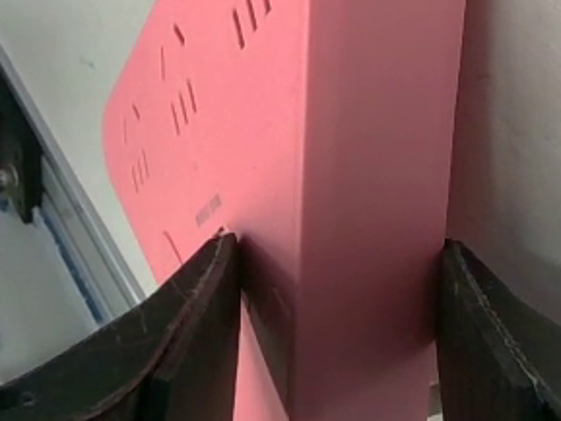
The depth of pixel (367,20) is 11.2 centimeters.
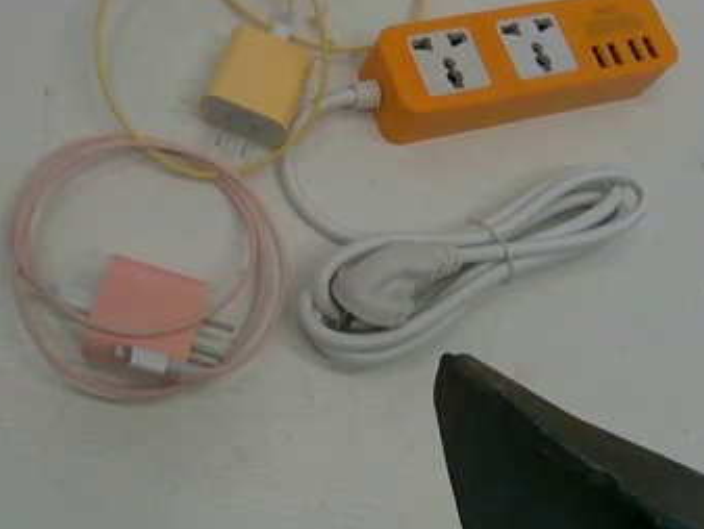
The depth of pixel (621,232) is 39.5 centimeters.
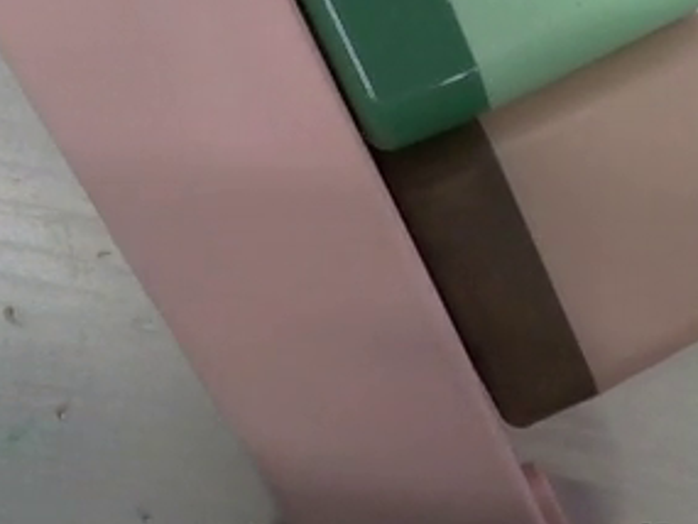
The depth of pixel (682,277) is 11.7 centimeters.
